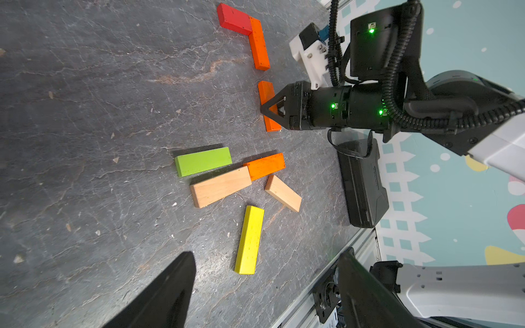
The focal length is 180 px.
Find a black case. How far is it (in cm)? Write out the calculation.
Position in the image: (365, 193)
Endpoints: (359, 159), (372, 227)
Apparent size = √((372 - 359)² + (227 - 159)²) = 69 px
Physical size ≈ 17.7 cm
Distance = focal length × physical size / apparent size = 180 × 17.7 / 69 = 46.2 cm
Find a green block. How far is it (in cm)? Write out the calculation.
Position in the image: (194, 163)
Endpoints: (176, 167), (230, 154)
Apparent size = √((230 - 176)² + (167 - 154)²) = 56 px
Physical size ≈ 7.5 cm
Distance = focal length × physical size / apparent size = 180 × 7.5 / 56 = 24.1 cm
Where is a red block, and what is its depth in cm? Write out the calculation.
Position in the image: (234, 19)
Endpoints: (217, 13), (251, 28)
Apparent size = √((251 - 217)² + (28 - 13)²) = 37 px
Physical size ≈ 6.3 cm
Distance = focal length × physical size / apparent size = 180 × 6.3 / 37 = 30.6 cm
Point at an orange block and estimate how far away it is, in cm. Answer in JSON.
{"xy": [263, 166], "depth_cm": 31.4}
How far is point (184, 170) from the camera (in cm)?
22.5
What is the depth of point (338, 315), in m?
0.42
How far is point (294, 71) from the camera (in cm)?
44.6
